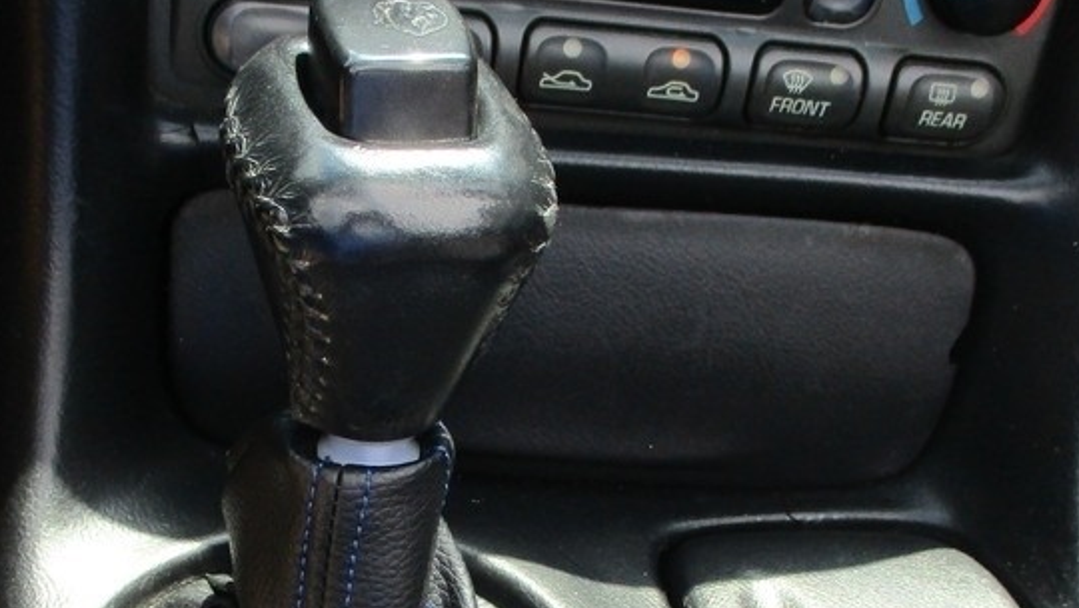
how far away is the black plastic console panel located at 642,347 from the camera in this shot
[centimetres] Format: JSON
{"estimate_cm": 59.8}
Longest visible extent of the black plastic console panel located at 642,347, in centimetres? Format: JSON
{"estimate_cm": 17.1}
